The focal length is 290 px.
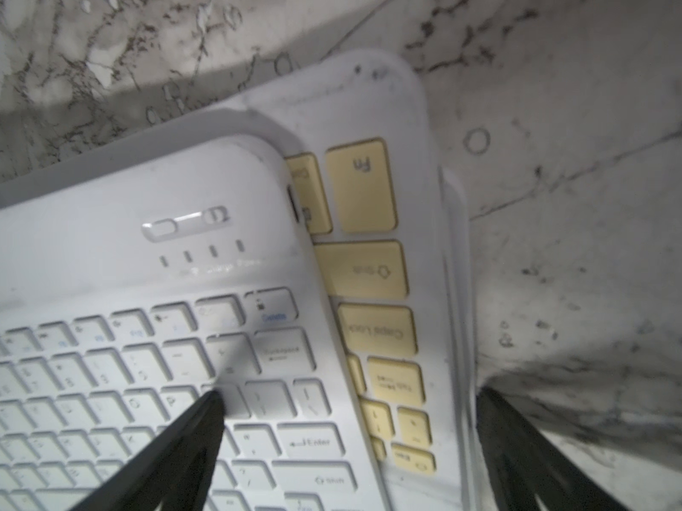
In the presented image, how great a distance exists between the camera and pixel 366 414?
0.092 m

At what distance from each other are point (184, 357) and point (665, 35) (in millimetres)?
137

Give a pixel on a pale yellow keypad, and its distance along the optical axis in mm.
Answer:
(364,185), 65 mm

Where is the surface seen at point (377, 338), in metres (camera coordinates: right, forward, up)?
(0.010, 0.080, -0.021)

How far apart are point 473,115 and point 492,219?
2.4 cm

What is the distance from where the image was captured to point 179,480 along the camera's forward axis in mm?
82

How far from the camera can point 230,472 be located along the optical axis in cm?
11.6

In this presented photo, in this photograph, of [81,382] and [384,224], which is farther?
[81,382]

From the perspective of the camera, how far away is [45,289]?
99mm

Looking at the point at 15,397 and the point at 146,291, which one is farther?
the point at 15,397

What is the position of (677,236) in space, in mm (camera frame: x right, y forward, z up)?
(72, 57, 4)

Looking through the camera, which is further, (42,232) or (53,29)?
(53,29)

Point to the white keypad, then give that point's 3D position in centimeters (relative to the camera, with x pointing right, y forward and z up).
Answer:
(107, 376), at (-8.5, 10.9, -4.1)

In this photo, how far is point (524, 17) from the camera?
0.055m

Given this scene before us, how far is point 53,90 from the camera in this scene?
0.410ft

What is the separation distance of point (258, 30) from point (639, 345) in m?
0.125

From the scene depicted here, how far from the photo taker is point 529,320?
0.254 ft

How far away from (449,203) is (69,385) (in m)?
0.153

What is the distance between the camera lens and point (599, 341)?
7.2cm
